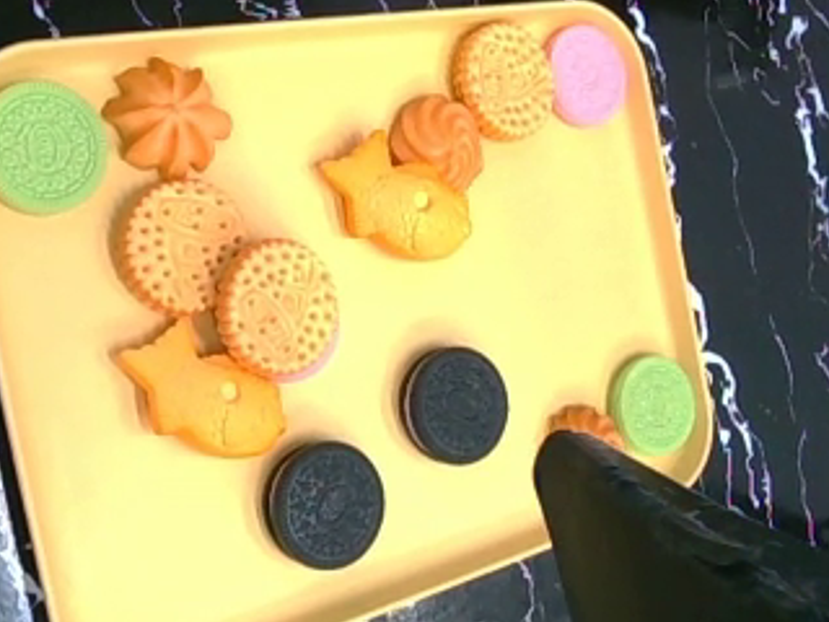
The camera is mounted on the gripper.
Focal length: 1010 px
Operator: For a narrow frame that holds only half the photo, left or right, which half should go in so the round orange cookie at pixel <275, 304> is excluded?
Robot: right
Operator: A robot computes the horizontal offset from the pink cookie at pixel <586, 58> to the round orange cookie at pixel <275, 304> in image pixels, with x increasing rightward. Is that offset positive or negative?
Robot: negative
